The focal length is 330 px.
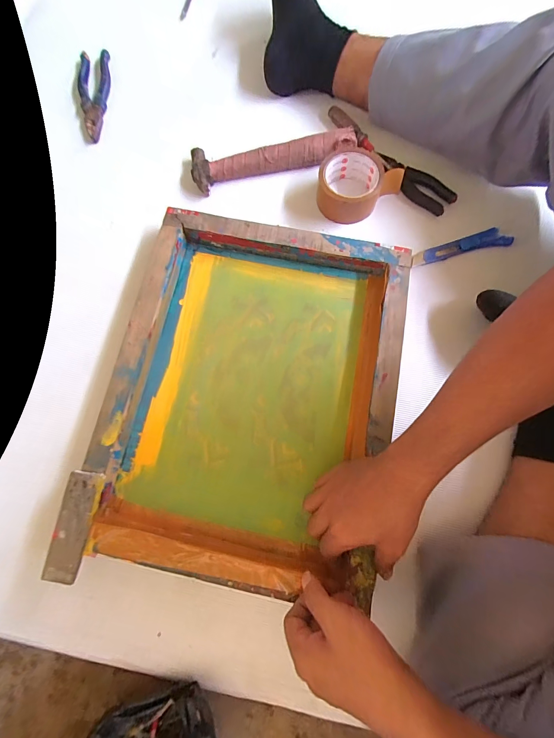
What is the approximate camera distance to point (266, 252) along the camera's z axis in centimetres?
49.0

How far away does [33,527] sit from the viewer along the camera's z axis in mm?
435

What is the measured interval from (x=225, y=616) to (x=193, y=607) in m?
0.04

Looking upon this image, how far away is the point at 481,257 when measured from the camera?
479 millimetres

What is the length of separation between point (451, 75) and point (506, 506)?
1.759 feet

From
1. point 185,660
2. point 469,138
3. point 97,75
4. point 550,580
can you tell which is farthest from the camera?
point 97,75

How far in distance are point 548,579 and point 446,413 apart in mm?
199

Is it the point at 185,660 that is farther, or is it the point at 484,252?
the point at 484,252

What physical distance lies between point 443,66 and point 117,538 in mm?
705

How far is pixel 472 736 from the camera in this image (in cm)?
22.9

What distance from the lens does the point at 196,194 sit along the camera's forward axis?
1.727 feet

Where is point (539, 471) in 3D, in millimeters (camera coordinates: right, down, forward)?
(283, 111, 355)

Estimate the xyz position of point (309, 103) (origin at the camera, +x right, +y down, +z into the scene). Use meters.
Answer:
(0.052, -0.434, 0.537)

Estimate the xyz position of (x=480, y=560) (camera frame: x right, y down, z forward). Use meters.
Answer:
(0.215, 0.203, 0.349)

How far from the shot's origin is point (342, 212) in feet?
1.60

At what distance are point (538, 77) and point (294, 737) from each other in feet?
2.72

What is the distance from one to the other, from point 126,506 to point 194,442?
11.4cm

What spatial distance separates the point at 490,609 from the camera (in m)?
0.32

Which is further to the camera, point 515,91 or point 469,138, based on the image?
point 469,138

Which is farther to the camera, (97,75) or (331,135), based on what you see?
(97,75)

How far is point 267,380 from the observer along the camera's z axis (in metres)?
0.45

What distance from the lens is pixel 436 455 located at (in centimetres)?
29.7

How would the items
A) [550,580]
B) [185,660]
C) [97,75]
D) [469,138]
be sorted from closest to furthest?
1. [550,580]
2. [185,660]
3. [469,138]
4. [97,75]
